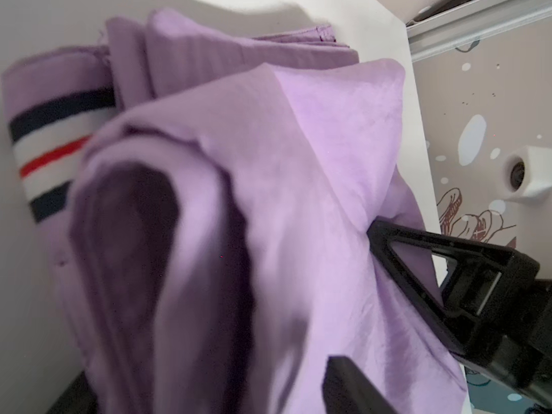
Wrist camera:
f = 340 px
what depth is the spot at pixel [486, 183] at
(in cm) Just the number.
52.0
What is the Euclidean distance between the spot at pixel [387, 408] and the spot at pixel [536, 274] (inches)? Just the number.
7.4
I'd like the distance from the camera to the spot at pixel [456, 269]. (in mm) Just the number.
229
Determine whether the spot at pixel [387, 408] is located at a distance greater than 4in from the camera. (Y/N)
N
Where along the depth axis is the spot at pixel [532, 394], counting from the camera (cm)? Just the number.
19.3
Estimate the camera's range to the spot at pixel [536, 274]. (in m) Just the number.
0.225
